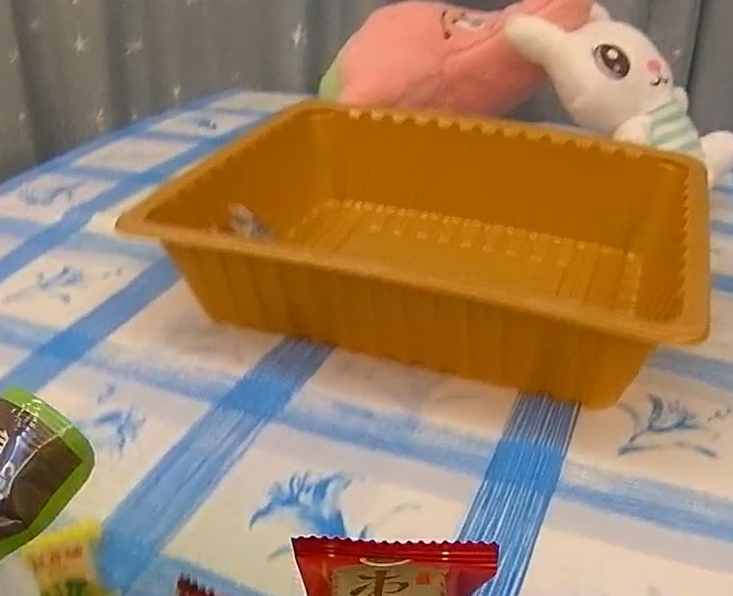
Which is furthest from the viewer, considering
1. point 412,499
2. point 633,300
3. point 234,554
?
point 633,300

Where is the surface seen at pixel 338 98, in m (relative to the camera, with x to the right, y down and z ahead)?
(-0.021, -0.151, 0.545)

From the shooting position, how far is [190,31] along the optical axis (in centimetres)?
91.6

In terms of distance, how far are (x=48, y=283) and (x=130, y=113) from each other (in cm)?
65.3

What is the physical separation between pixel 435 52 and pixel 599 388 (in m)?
0.350

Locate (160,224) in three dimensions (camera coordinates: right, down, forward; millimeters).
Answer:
(-101, -39, 359)

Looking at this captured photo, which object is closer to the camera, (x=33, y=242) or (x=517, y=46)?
(x=33, y=242)

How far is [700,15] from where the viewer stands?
68.0 centimetres

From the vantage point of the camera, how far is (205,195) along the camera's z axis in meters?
0.391

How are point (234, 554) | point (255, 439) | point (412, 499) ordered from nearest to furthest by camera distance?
point (234, 554)
point (412, 499)
point (255, 439)

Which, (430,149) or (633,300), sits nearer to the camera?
(633,300)

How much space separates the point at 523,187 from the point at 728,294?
14.2cm

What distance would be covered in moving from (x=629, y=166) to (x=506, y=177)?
0.077 m

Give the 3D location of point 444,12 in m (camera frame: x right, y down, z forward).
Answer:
(0.063, -0.243, 0.591)

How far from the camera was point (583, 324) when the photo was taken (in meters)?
0.268

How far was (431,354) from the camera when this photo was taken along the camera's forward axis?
1.087ft

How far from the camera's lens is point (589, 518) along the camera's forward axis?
0.835ft

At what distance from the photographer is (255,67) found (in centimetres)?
90.0

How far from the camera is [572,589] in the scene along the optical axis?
0.225m

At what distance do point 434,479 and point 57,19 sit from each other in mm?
959

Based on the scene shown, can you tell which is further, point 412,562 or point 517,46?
point 517,46

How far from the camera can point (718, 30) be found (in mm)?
675

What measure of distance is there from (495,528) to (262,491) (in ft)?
0.287
